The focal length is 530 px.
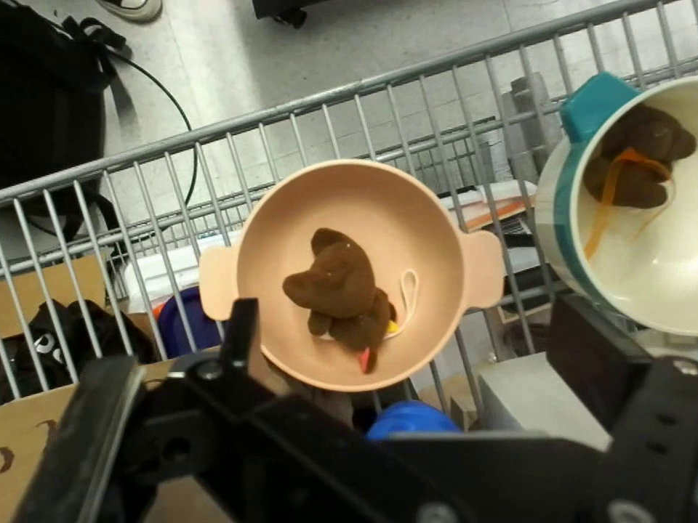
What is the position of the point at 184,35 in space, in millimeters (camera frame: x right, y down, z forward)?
(-310, -425, 983)

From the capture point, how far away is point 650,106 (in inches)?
11.07

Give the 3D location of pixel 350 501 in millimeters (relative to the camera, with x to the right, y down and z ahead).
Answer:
(0, 33, 74)

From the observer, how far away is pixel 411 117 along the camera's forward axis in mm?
1000

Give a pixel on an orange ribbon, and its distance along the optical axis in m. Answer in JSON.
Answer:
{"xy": [636, 155], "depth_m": 0.290}

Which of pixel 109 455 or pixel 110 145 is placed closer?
pixel 109 455

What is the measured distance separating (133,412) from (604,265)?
10.70 inches

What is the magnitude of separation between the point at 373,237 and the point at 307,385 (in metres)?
0.092

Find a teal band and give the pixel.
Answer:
(566, 225)

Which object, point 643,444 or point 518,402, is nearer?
point 643,444

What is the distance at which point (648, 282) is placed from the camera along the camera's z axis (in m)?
0.305

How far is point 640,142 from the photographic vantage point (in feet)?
0.944

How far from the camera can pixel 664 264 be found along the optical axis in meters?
0.310

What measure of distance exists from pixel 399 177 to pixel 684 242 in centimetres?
16.9

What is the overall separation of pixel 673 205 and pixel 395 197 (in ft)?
0.512

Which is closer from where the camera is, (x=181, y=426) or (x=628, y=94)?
(x=181, y=426)

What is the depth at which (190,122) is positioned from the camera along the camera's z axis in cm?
99.9

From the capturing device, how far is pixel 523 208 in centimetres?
67.3

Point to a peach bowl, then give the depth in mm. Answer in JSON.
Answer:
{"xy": [276, 211], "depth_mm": 281}

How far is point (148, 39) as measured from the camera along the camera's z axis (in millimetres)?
982
